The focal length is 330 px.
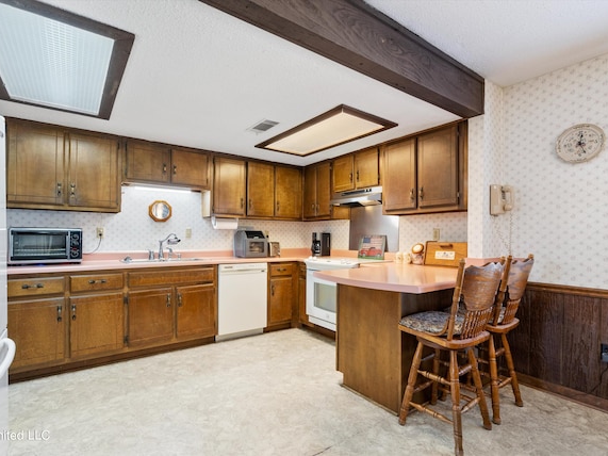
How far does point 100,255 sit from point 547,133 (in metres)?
4.30

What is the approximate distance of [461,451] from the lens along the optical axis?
1790 millimetres

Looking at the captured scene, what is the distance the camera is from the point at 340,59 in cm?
182

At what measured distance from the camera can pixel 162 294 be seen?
3322mm

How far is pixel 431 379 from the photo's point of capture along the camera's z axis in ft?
7.09

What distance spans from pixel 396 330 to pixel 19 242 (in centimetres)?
322

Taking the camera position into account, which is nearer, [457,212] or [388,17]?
[388,17]

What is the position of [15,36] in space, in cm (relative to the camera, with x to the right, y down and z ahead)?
(-154, -102, 172)

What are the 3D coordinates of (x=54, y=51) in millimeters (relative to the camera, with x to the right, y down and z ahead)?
(-1446, -1022, 1871)

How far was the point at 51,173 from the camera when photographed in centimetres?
302

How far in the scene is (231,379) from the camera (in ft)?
8.90

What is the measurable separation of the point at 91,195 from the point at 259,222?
2076 mm

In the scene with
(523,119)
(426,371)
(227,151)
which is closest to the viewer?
(426,371)

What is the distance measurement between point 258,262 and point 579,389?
307cm

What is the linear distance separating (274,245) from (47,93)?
2907 millimetres

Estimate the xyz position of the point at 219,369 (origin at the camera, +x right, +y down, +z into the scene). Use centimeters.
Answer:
(-76, 127, 293)

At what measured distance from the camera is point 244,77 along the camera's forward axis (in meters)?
2.17

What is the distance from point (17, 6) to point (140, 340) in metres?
2.73

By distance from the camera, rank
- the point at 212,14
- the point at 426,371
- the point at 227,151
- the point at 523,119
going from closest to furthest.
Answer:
the point at 212,14, the point at 426,371, the point at 523,119, the point at 227,151

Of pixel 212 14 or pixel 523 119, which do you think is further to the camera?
pixel 523 119

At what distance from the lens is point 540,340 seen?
103 inches

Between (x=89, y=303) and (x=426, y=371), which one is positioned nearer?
(x=426, y=371)

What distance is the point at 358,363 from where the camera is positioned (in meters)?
2.46
